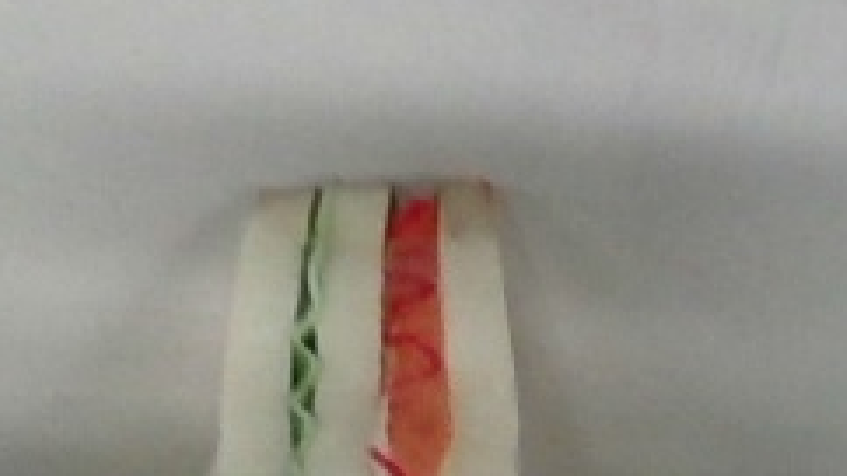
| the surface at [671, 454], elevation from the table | 0mm |
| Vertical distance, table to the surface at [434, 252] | 27mm |
